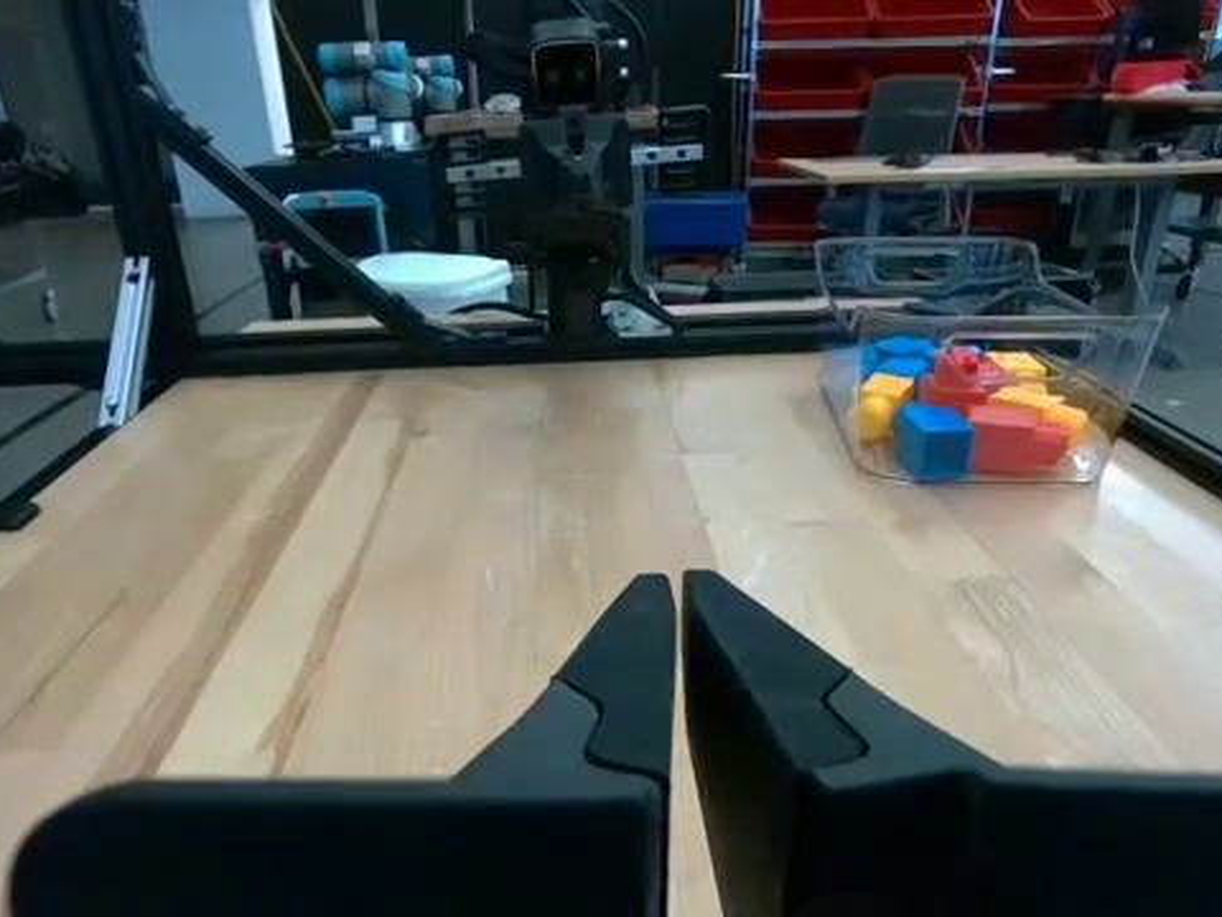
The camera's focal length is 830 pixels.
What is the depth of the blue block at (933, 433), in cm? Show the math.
Real span ≈ 4.7 cm
Edges: (933, 406), (933, 480)
Span in pixels = 480 - 406 = 74 px
Distance from the camera = focal length · real span / span in pixels = 830 · 4.7 / 74 = 52.7 cm
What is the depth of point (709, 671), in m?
0.083
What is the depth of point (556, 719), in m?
0.067
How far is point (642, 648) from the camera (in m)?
0.081
